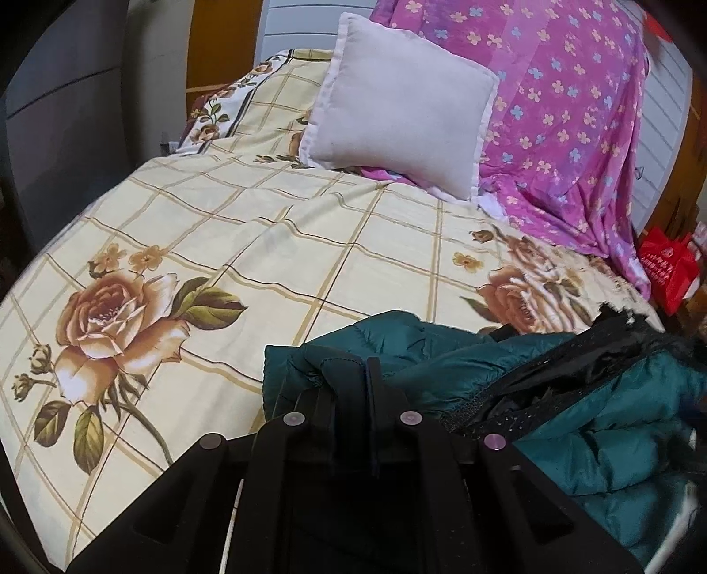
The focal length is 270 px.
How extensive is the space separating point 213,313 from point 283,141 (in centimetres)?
47.9

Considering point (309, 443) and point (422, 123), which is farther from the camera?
point (422, 123)

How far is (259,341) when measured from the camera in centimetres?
21.3

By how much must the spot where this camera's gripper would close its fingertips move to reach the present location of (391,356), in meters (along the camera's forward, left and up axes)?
(0.045, -0.025, -0.005)

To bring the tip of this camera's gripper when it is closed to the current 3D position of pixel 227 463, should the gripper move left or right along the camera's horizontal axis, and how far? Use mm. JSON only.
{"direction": "left", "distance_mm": 37}

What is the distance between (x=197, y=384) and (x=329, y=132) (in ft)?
1.65

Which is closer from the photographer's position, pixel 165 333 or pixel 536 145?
pixel 165 333

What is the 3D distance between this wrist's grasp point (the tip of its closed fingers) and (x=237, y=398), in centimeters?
10.4

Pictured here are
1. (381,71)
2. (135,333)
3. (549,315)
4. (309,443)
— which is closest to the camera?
(309,443)

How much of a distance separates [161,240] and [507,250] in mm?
513

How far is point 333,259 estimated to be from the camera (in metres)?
0.30

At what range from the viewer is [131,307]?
0.670 ft

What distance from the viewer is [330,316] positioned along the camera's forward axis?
0.24 metres

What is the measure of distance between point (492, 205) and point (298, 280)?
1.888 ft

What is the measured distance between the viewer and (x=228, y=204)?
13.52 inches

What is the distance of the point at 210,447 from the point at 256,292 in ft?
0.64

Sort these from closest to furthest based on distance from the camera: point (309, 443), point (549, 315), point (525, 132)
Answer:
point (309, 443)
point (549, 315)
point (525, 132)

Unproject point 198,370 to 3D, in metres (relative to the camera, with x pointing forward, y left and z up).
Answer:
(0.183, 0.122, -0.058)

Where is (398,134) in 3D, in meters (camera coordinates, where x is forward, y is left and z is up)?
(0.468, -0.089, 0.322)

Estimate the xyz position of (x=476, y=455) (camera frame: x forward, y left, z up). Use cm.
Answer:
(6.6, -3.7, -4.8)

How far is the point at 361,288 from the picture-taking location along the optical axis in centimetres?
27.4

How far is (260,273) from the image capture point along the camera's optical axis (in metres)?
0.26

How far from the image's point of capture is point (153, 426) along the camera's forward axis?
0.14 meters

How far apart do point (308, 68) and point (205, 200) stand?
506 mm

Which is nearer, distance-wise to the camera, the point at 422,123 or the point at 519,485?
the point at 519,485

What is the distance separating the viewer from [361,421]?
9.1cm

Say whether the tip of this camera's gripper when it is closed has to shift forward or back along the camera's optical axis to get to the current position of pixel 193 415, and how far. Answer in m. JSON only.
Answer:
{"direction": "forward", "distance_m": 0.028}
